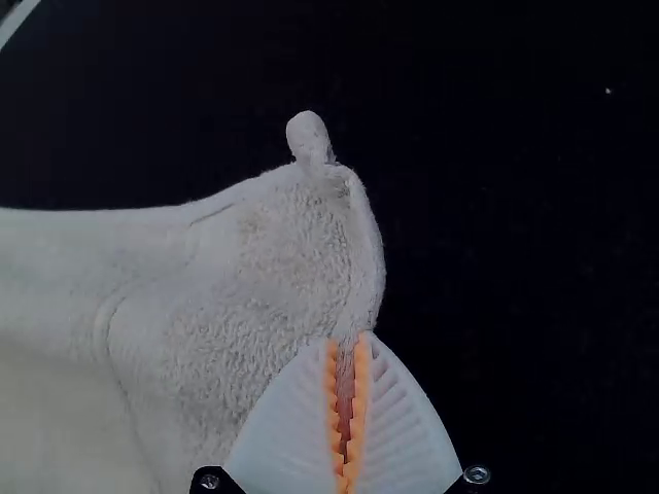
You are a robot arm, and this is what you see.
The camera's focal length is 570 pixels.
What's the depth to point (263, 121)? A rough figure will do. That's 0.29 m.
What's the depth to point (168, 178)? A rough figure will do. That's 0.30 m.
What's the depth to point (220, 153)? A rough figure will do. That's 0.29 m.
What's the depth to point (100, 49)? A rough figure will do. That's 0.44 m.
What's the depth to point (102, 44)? A rough figure will do. That's 0.44 m.
What's the depth to point (123, 160)? A rough figure will do. That's 0.33 m.
What depth would a depth sensor at the camera report for point (69, 178)? A rough figure will do. The depth is 0.34 m.
Distance, point (168, 178) to point (220, 153)? A rough figure will do. About 0.03 m.
